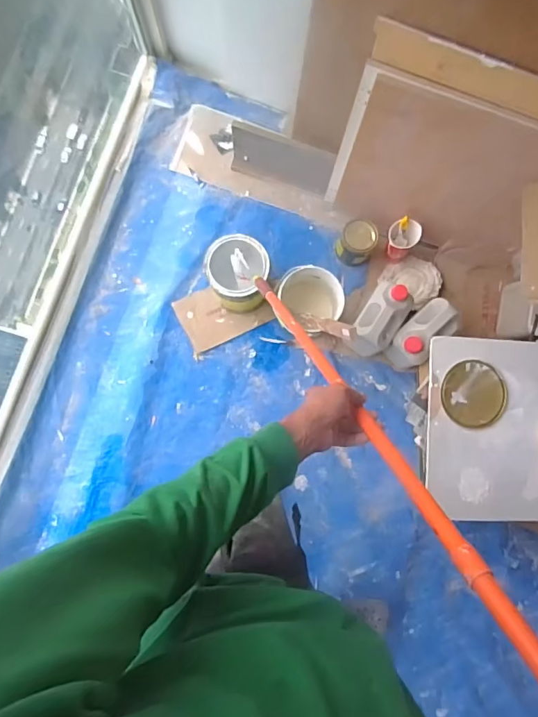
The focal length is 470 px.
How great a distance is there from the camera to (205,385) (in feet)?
4.690

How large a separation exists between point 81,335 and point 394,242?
0.948 metres

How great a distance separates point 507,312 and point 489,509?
655mm

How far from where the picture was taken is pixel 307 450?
54.7cm

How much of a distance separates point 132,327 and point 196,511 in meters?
1.099

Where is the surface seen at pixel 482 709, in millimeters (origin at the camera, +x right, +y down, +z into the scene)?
(635, 1041, 1351)

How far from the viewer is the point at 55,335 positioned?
1.407 metres

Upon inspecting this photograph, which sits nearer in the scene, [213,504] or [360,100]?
[213,504]

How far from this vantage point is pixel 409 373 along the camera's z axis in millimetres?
1450

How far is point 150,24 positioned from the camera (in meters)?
1.387

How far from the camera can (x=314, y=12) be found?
102.4 centimetres

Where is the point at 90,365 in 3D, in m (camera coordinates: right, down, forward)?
(-0.511, 0.019, 1.440)

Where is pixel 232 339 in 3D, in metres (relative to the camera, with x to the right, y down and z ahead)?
(-0.103, -0.060, 1.450)

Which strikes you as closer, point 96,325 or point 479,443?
point 479,443

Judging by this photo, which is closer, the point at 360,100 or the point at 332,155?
the point at 360,100

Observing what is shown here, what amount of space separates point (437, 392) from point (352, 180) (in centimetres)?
64.9

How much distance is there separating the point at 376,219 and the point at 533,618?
133.6cm

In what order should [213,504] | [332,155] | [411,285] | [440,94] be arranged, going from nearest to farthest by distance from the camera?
[213,504] < [440,94] < [332,155] < [411,285]

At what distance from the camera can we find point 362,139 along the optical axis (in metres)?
1.187

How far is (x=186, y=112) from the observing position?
1527 millimetres

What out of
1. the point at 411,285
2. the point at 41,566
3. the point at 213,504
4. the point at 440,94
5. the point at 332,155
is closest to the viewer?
the point at 41,566

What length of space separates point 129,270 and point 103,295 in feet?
0.345

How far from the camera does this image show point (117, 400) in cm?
143.4
